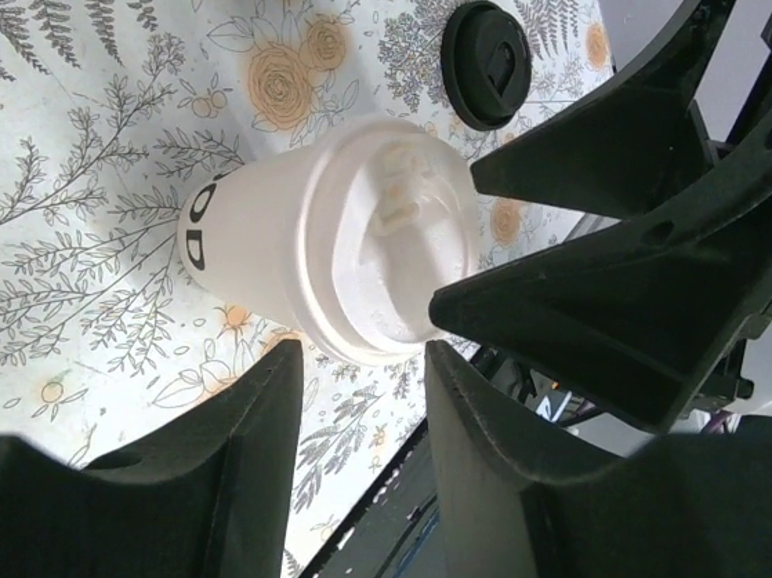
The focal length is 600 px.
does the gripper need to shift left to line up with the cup Yes.
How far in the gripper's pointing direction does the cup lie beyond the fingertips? 0.046 meters.
